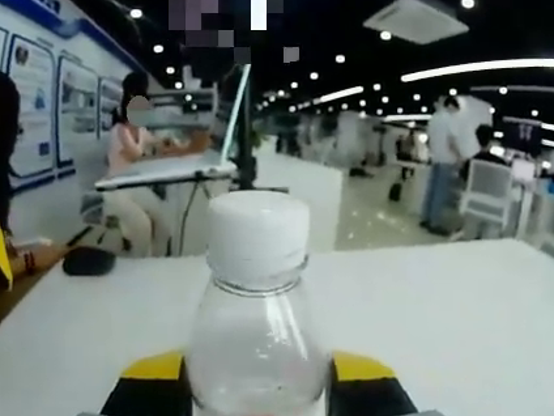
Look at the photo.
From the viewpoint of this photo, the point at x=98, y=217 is 5.2 feet away.
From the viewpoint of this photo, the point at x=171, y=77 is 14.5 feet away.
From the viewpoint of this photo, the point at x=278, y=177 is 6.2 feet away.
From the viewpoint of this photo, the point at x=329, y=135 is 16.1 feet away.
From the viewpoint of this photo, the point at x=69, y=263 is 1.1 feet away.
